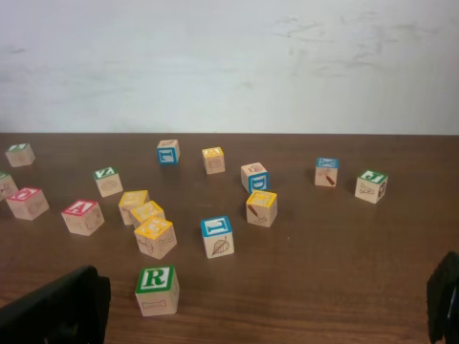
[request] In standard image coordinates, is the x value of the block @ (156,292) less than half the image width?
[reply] yes
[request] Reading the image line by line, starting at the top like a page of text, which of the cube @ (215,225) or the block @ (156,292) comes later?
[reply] the block
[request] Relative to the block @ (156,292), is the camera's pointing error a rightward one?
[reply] yes
